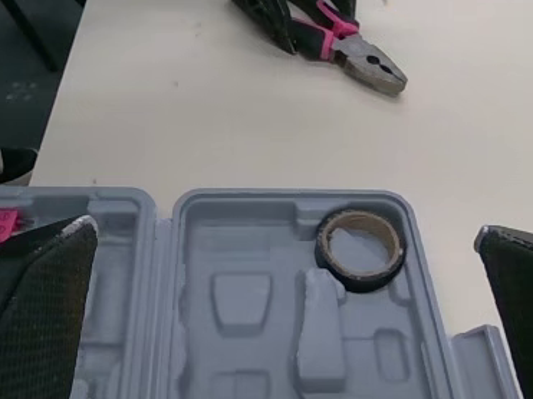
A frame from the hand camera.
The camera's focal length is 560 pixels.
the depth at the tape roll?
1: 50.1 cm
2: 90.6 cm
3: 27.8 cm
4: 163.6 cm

3

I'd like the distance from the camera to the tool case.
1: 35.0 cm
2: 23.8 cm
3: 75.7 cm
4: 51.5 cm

2

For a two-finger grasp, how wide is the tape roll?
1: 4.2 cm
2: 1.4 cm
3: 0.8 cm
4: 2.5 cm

1

